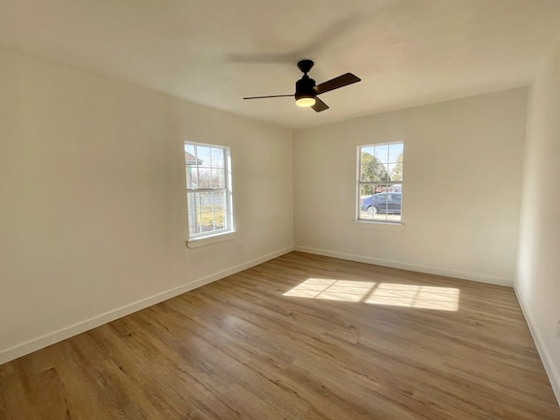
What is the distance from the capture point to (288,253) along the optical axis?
5249 mm

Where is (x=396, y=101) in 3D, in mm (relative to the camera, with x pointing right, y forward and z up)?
(1587, 3585, 1492)

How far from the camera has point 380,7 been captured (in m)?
1.65

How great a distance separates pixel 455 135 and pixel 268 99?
8.57 ft

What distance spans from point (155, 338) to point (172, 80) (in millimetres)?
2538

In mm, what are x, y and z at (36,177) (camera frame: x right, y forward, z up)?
(-2089, 2169, 276)

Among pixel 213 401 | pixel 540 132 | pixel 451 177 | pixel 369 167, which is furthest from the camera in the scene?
pixel 369 167

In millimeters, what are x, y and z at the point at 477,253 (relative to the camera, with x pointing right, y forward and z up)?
(2695, 3634, -592)

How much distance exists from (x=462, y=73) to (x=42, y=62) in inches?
155

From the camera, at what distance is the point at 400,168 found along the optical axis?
414cm

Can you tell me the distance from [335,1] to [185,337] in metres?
2.86

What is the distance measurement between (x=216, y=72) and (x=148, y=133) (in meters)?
1.11

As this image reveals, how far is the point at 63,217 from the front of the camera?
2334mm

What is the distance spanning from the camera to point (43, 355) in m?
2.15

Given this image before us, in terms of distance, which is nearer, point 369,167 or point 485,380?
point 485,380

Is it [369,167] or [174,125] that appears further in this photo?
[369,167]

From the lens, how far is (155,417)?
62.0 inches

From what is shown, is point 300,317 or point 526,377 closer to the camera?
point 526,377

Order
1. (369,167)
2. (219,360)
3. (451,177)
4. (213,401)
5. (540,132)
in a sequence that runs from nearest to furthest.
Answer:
(213,401) → (219,360) → (540,132) → (451,177) → (369,167)

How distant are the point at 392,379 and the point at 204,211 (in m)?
2.89

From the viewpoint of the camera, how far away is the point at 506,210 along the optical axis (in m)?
3.41

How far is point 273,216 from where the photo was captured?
4.88 metres

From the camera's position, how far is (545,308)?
2.08 m
